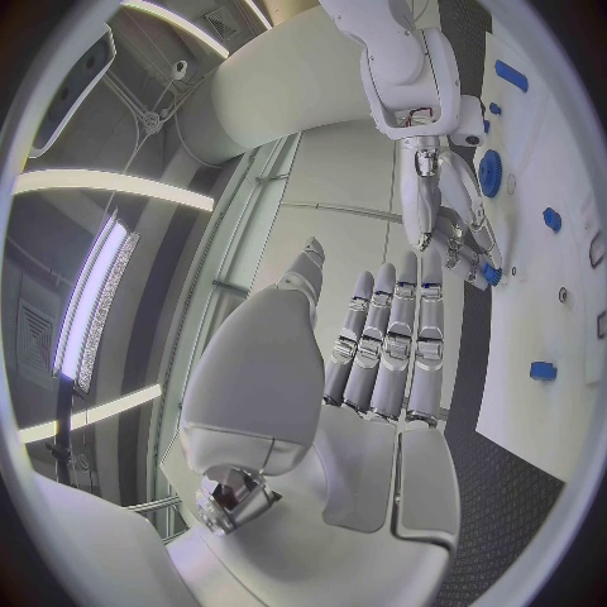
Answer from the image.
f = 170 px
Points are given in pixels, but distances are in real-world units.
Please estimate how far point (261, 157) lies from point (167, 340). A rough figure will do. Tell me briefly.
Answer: As the crow flies, point (261, 157) to point (167, 340) is 2.2 m.
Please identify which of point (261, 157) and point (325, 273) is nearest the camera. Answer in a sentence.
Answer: For point (261, 157) versus point (325, 273), closer to the camera is point (325, 273).
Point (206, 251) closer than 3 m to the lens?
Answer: yes
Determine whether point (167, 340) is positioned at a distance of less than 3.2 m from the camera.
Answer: yes
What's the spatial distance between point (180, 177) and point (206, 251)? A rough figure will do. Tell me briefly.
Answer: The distance separating point (180, 177) and point (206, 251) is roughly 0.8 m.
